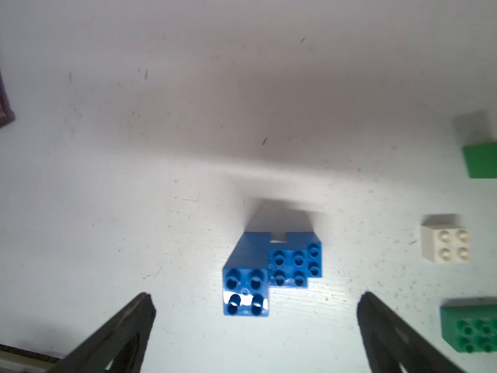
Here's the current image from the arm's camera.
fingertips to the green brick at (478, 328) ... 247 millimeters.
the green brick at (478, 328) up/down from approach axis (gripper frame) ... Down 115 millimeters.
